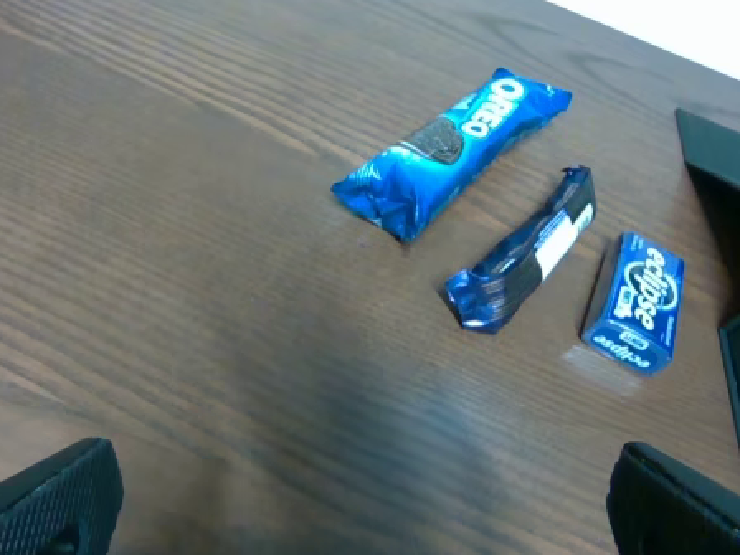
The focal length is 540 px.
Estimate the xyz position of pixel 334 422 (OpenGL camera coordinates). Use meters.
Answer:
(-0.015, -0.059, -0.219)

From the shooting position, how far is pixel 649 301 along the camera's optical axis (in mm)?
276

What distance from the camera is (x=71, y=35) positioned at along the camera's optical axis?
0.322m

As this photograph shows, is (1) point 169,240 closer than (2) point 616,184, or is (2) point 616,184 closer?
(1) point 169,240

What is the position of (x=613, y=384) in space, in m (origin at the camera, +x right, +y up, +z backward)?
(0.121, -0.053, -0.268)

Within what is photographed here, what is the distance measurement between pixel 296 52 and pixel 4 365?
27.0 centimetres

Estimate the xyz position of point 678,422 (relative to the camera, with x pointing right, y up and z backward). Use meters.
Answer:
(0.151, -0.071, -0.264)

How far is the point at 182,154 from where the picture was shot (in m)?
0.286

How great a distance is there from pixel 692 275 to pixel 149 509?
327mm

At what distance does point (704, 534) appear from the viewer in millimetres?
71

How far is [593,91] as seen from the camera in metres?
0.447

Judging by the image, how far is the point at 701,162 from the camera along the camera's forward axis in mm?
411

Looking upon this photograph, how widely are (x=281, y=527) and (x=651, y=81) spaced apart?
0.489 metres

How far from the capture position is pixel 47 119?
0.907 ft

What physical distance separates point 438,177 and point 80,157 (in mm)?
181

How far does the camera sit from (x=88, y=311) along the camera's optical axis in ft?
0.724

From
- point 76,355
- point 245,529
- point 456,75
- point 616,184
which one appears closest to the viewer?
point 245,529

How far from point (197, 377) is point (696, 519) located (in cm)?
18.3

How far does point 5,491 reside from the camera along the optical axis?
70 millimetres

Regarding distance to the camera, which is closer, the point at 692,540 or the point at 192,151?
the point at 692,540

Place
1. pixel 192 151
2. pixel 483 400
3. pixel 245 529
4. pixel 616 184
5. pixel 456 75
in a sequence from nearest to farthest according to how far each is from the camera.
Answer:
1. pixel 245 529
2. pixel 483 400
3. pixel 192 151
4. pixel 616 184
5. pixel 456 75

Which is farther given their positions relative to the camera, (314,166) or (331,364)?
(314,166)

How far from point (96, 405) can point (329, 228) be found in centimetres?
13.8
